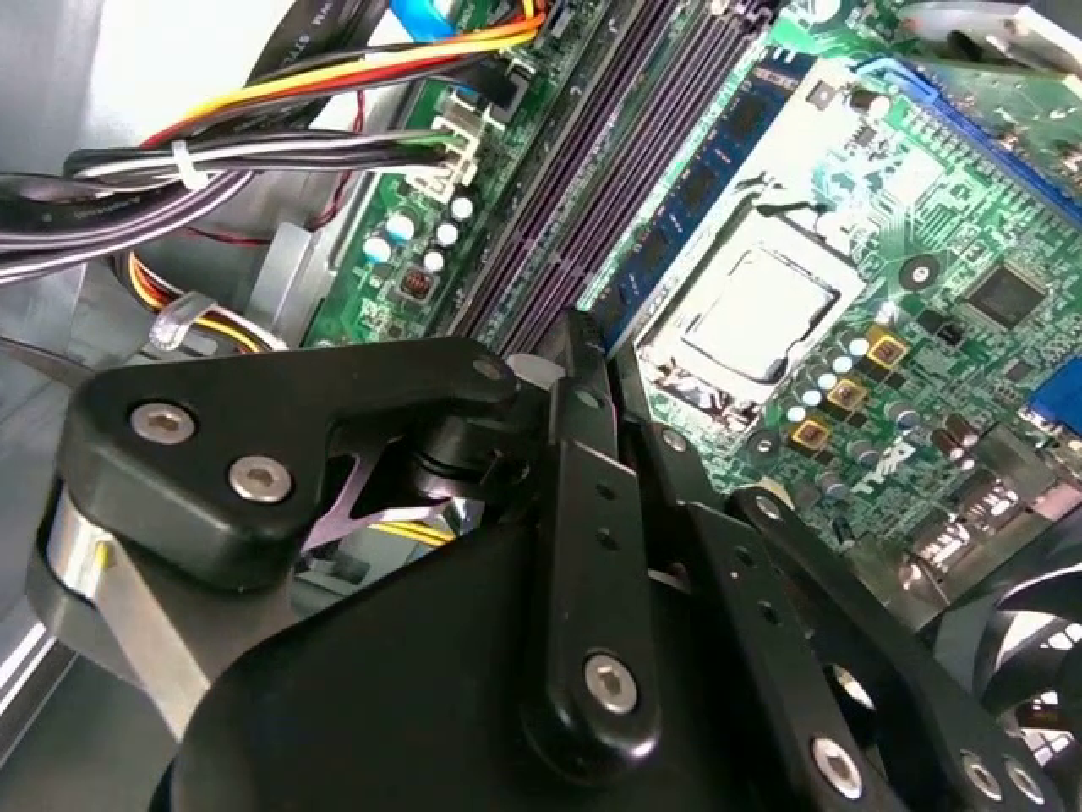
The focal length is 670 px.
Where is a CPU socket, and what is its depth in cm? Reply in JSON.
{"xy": [768, 288], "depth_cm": 20.3}
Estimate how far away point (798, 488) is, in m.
0.248
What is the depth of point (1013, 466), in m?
0.228
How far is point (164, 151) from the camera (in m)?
0.131
